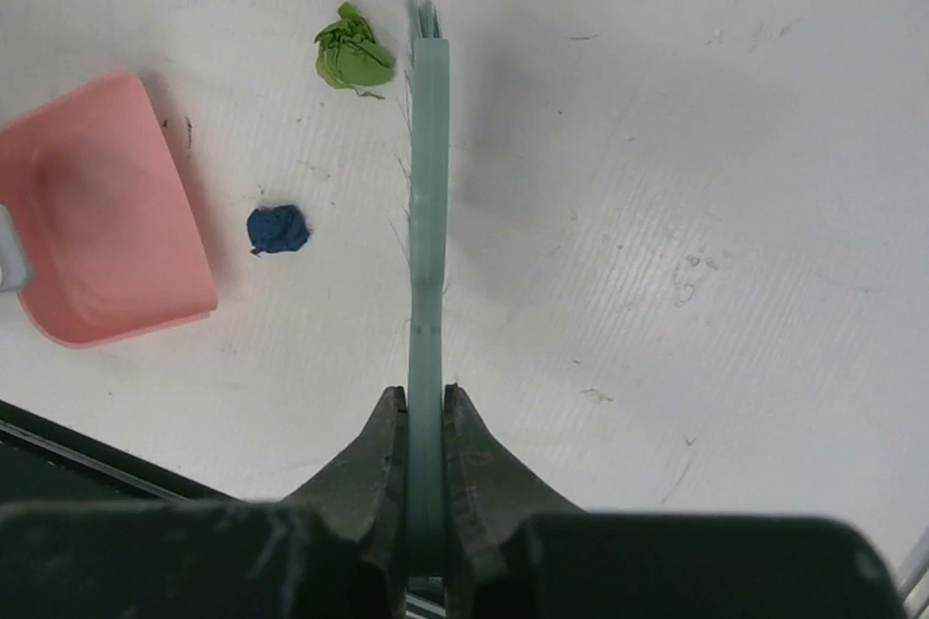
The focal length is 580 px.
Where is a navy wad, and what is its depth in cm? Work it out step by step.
Location: (278, 228)
Edge pixels: (247, 232), (307, 225)
Size in pixels = √((307 - 247)² + (232 - 225)²) = 60 px
Physical size ≈ 3.6 cm
Distance from the camera = focal length × physical size / size in pixels = 580 × 3.6 / 60 = 34.8 cm
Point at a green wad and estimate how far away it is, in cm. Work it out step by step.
Location: (352, 57)
Edge pixels: (328, 84), (375, 38)
Size in pixels = √((375 - 328)² + (84 - 38)²) = 66 px
Physical size ≈ 3.5 cm
Distance from the camera = focal length × physical size / size in pixels = 580 × 3.5 / 66 = 30.8 cm
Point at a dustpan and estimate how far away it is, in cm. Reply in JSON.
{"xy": [95, 230], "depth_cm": 38.0}
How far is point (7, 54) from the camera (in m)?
0.360
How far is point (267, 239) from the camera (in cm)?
34.5
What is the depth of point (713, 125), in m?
0.299
